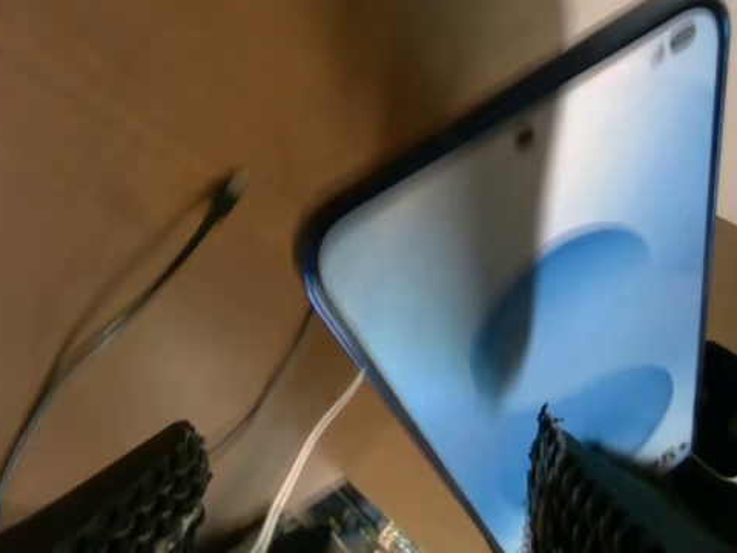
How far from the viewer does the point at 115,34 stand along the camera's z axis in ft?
0.60

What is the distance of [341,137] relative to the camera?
0.33m

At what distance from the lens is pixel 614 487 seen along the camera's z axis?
7.0 centimetres

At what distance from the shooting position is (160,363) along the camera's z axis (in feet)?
1.05

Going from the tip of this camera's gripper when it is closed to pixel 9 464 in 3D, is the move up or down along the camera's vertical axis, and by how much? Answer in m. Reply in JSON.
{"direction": "down", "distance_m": 0.067}

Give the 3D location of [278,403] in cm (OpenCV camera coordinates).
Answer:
(-9.3, 13.1, 51.8)

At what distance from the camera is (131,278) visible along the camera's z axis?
26.0 cm

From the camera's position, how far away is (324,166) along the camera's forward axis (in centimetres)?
33.8

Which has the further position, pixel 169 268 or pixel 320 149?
pixel 320 149

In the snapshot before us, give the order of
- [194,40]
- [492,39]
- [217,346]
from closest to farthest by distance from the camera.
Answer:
[194,40]
[217,346]
[492,39]

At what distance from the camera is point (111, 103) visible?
0.649ft

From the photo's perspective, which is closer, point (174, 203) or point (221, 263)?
point (174, 203)

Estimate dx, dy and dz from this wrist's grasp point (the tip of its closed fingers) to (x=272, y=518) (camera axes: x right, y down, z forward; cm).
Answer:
(-13.2, 29.7, 58.7)

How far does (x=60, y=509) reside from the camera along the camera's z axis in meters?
0.06

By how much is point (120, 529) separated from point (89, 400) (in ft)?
0.85

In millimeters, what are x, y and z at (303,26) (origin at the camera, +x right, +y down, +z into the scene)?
(-33, -126, 252)

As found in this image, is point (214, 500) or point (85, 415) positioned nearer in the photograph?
point (85, 415)

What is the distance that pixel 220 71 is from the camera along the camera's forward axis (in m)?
0.23

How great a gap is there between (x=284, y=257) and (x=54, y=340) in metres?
0.16

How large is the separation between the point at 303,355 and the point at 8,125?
354 mm

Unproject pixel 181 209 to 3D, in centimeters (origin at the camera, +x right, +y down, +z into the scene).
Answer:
(-9.6, -3.5, 25.9)

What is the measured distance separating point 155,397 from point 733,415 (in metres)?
0.32

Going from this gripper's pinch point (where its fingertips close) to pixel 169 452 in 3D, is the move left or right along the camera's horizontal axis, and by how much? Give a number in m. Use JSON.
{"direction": "left", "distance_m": 0.033}

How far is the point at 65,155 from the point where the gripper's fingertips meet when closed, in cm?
17.6

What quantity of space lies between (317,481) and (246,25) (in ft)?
2.30

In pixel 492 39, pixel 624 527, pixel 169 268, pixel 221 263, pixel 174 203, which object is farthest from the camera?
pixel 492 39

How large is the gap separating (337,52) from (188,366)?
8.98 inches
